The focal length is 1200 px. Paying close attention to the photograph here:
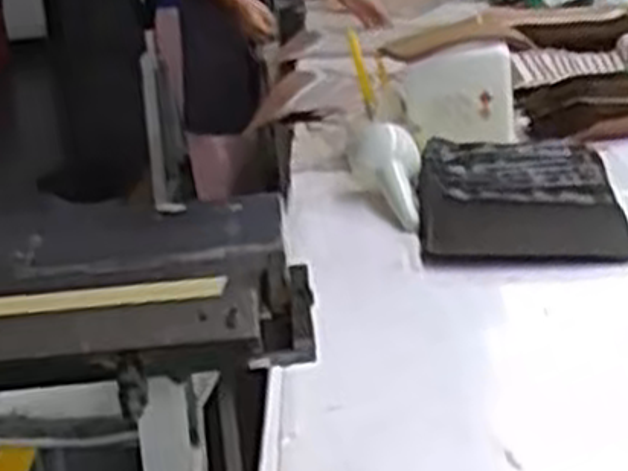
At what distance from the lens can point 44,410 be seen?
4.464 ft

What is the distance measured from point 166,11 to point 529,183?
54.36 inches

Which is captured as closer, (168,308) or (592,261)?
(168,308)

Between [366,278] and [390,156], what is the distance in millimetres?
231

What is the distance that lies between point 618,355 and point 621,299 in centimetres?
13.9

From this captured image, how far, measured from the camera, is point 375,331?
45.01 inches

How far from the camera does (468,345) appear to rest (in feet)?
3.514

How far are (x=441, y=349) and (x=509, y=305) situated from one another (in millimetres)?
104

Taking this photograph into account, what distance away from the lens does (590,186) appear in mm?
1415

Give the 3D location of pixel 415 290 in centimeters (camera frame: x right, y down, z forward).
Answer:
(10.5, 5.6, 125.0)

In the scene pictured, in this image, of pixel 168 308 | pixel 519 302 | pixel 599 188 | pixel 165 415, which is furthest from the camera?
pixel 599 188

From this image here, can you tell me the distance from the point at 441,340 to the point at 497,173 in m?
0.442

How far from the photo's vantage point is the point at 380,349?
1093mm

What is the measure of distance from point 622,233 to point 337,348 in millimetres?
393

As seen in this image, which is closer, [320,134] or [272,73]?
[320,134]

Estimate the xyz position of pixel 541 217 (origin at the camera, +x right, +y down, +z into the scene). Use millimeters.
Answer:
(257, -21, 1358)

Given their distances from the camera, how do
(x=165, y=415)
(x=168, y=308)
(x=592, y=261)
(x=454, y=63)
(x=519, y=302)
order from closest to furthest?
(x=168, y=308) < (x=165, y=415) < (x=519, y=302) < (x=592, y=261) < (x=454, y=63)

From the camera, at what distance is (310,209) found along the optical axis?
4.874ft

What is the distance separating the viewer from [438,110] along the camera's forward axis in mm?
1684

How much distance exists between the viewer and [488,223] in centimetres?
135.6

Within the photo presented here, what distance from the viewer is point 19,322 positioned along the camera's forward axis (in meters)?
0.884

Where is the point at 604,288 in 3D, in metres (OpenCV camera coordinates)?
(0.288, 0.052, 1.205)
